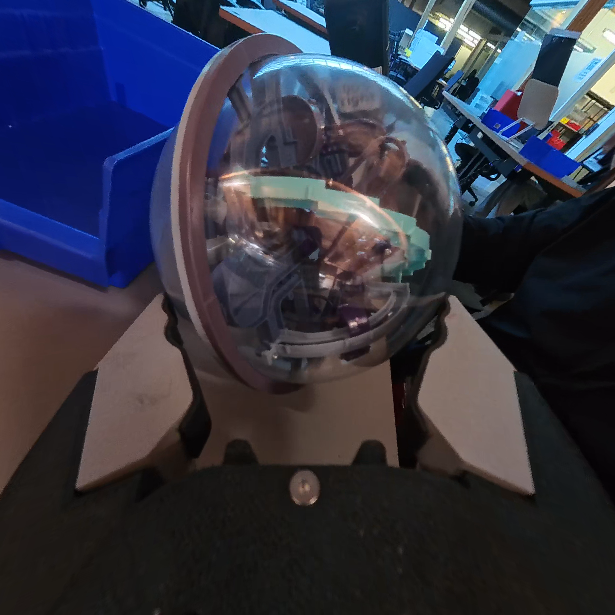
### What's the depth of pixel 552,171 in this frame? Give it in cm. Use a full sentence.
The distance from the camera to pixel 552,171 is 167.1 centimeters.

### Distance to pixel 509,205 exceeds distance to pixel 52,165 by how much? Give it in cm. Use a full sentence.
How much farther pixel 509,205 is than pixel 52,165 from the camera: 189.2 centimeters.

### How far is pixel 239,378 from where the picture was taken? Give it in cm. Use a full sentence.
Pixel 239,378 lies at roughly 10.1 centimeters from the camera.

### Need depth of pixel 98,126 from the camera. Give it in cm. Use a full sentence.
Looking through the camera, pixel 98,126 is about 29.4 centimeters away.

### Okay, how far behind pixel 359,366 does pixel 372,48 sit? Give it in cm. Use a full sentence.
Relative to pixel 359,366, pixel 372,48 is further back by 8.8 centimeters.

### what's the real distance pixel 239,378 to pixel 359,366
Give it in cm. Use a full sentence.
The straight-line distance between pixel 239,378 and pixel 359,366 is 5.1 centimeters.

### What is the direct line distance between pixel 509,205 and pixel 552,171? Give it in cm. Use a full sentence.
The distance of pixel 509,205 from pixel 552,171 is about 46.5 centimeters.

